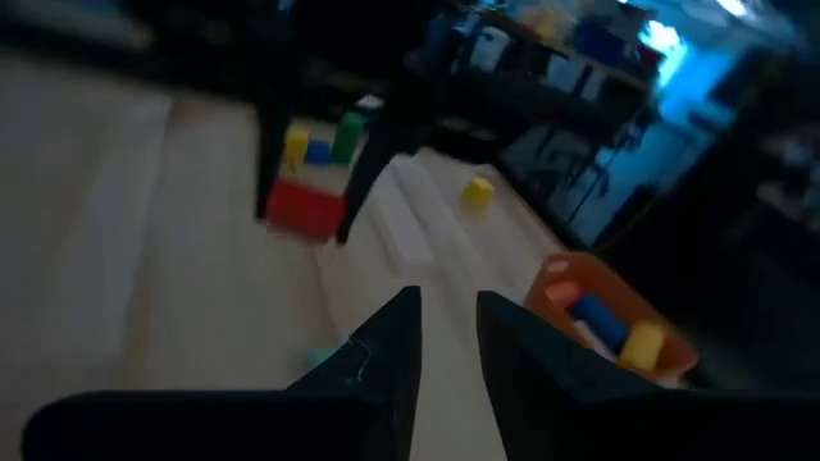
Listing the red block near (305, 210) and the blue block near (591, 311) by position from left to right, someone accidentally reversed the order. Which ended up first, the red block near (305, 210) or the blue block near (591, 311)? the blue block
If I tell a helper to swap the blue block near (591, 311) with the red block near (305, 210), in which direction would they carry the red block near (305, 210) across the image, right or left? right
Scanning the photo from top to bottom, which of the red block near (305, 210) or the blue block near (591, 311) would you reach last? the blue block
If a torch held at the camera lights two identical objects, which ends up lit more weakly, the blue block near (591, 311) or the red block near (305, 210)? the blue block
